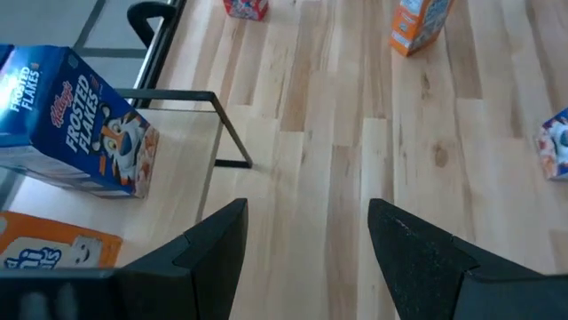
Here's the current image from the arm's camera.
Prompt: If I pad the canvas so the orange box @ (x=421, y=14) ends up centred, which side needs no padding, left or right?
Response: Left.

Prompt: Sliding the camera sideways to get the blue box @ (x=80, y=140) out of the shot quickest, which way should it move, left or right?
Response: Right.

